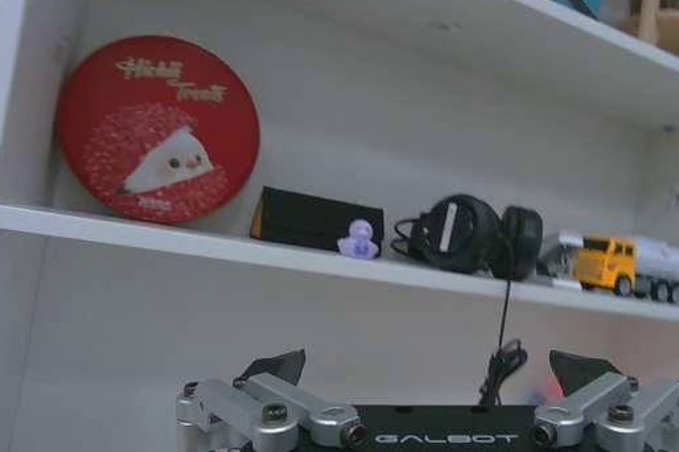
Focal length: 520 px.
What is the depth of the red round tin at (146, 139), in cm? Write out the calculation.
True size ≈ 21.2 cm
Endpoints: (93, 193), (224, 63)
Size in pixels = √((224 - 93)² + (193 - 63)²) = 185 px
Distance from the camera = focal length × true size / size in pixels = 520 × 21.2 / 185 = 59.6 cm
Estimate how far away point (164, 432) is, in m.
0.686
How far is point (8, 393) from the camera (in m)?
0.561
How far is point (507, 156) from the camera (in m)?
0.885
